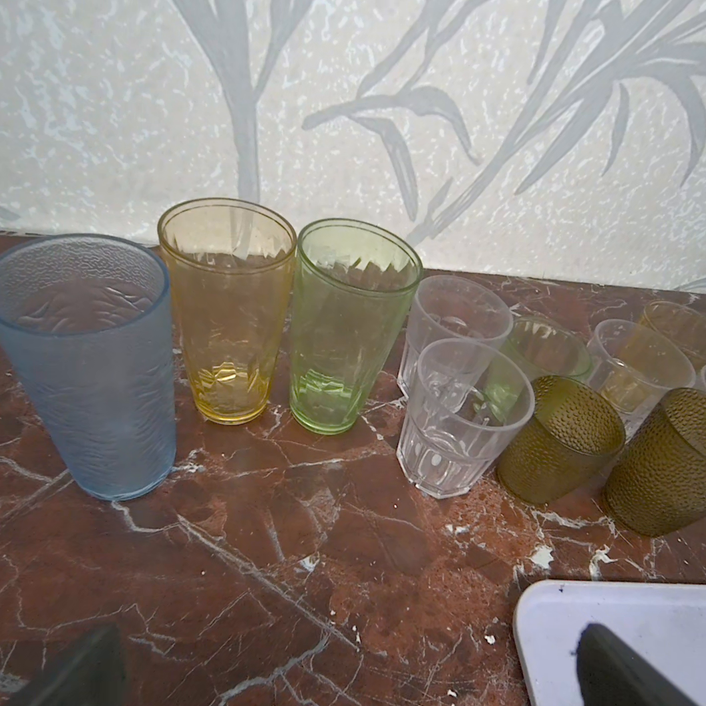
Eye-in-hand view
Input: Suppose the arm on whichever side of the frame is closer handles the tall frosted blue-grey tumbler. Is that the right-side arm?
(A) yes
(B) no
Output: (B)
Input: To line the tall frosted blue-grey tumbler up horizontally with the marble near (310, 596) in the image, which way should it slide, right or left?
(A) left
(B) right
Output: (B)
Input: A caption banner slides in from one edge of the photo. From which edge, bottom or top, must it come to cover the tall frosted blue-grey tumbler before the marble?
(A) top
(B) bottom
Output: (A)
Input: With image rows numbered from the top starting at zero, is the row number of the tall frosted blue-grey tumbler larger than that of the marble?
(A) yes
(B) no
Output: (B)
